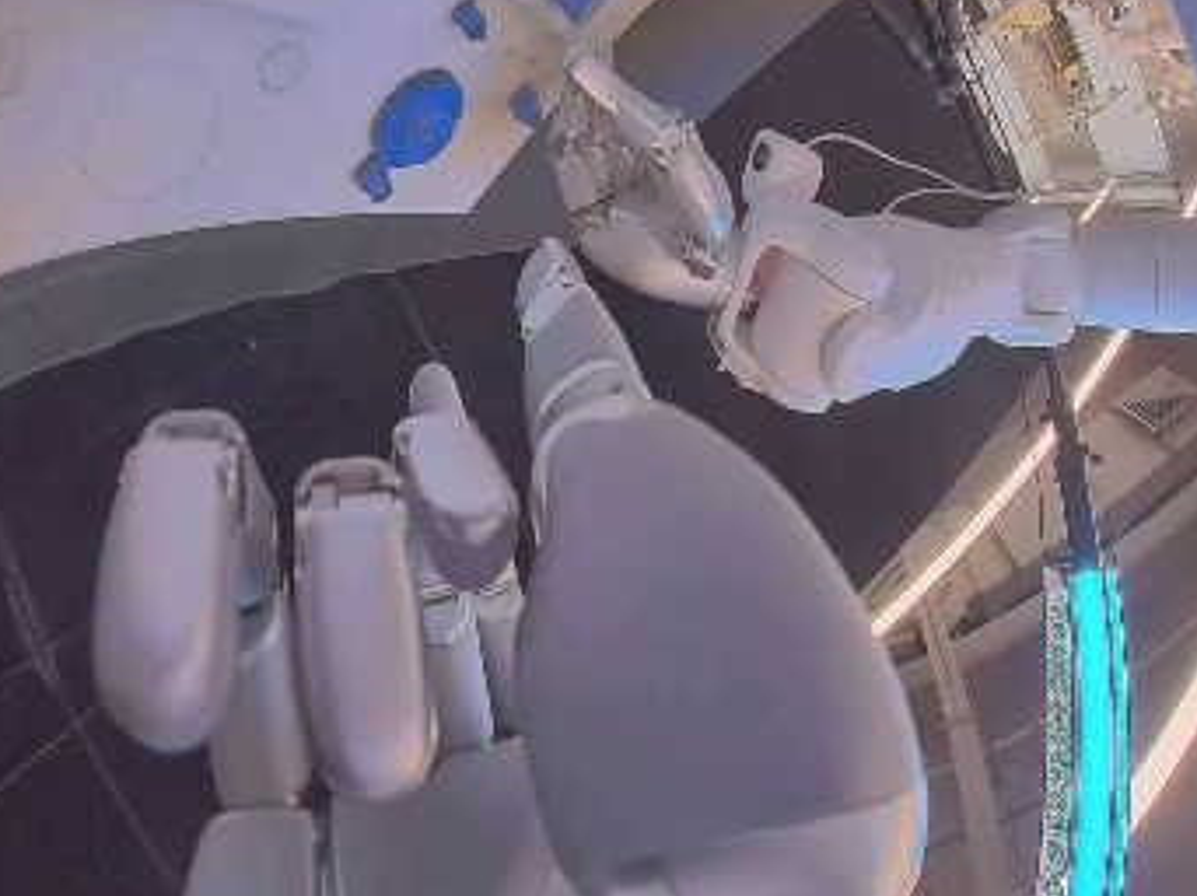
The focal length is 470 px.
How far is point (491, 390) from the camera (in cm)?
106.9
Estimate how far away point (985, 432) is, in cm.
110.9
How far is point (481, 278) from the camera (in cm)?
107.5
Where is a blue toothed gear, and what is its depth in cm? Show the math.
Location: (418, 120)
Edges: (379, 159), (456, 82)
Size in pixels = sqrt((456 - 379)^2 + (159 - 82)^2) = 109 px
Actual size: about 5.9 cm
Distance = focal length * actual size / size in pixels = 470 * 5.9 / 109 = 25.4 cm
